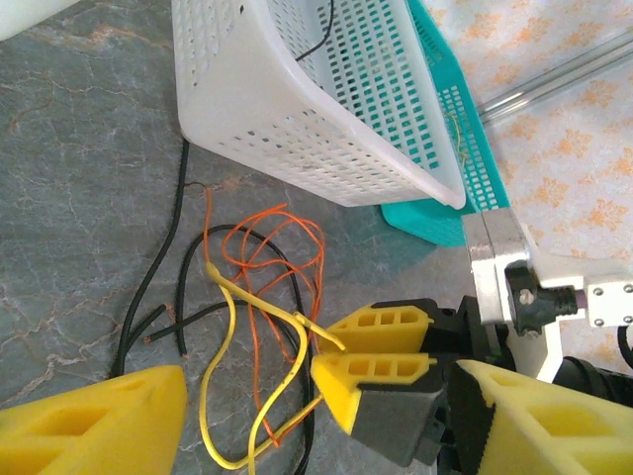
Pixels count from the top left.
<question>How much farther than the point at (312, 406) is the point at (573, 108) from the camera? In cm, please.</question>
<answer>Roughly 45.8 centimeters farther from the camera.</answer>
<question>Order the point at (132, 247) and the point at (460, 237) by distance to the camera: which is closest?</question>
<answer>The point at (132, 247) is closest.</answer>
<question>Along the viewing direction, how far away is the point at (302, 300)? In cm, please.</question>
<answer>Around 28.9 centimeters.</answer>
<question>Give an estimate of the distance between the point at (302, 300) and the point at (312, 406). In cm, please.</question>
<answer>roughly 7.4 centimeters</answer>
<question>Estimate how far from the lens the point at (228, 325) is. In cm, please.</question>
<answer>Depth: 22.8 centimeters.</answer>
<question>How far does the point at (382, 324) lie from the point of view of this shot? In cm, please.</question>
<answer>The depth is 22.3 centimeters.</answer>
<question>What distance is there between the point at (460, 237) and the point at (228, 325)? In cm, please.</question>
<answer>Somewhere around 36.0 centimeters.</answer>
